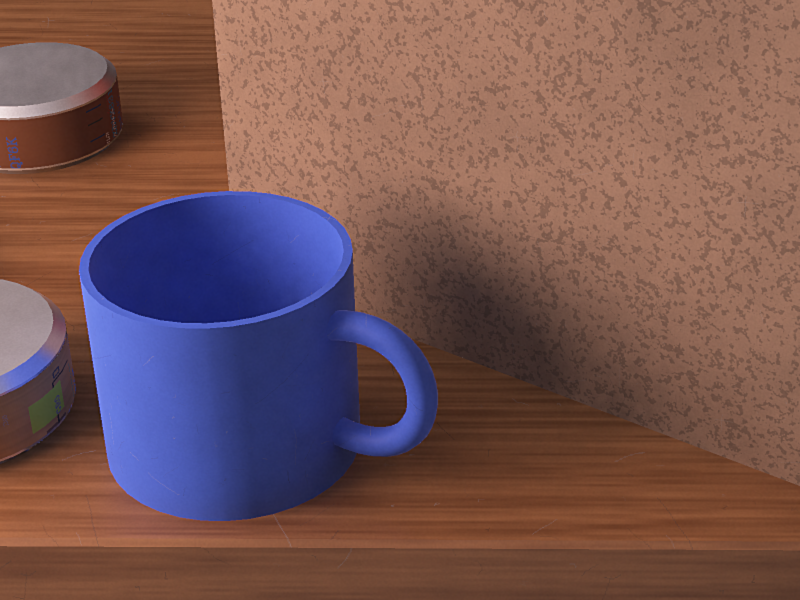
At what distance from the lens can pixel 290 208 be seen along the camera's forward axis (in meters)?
0.545

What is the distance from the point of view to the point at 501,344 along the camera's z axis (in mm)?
580

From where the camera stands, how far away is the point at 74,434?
55.9 centimetres

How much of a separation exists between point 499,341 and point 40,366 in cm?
16.8

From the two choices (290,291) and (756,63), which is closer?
(756,63)

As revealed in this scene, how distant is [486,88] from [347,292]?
3.42 inches

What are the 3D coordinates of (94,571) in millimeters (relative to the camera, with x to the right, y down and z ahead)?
(-102, 90, 515)

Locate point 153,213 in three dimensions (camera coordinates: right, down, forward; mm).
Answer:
(-86, -30, 544)

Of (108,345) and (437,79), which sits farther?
(437,79)

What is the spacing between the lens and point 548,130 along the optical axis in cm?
52.2

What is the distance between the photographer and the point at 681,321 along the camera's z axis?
524 millimetres

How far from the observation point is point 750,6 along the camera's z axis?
0.457 metres

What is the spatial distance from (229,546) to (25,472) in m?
0.084

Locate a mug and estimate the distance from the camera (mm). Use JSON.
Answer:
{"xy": [243, 380], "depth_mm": 488}

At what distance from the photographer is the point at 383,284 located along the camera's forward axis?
1.981 feet

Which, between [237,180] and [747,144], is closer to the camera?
[747,144]

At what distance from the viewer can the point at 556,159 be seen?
0.526 m

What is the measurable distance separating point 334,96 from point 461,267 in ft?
0.259
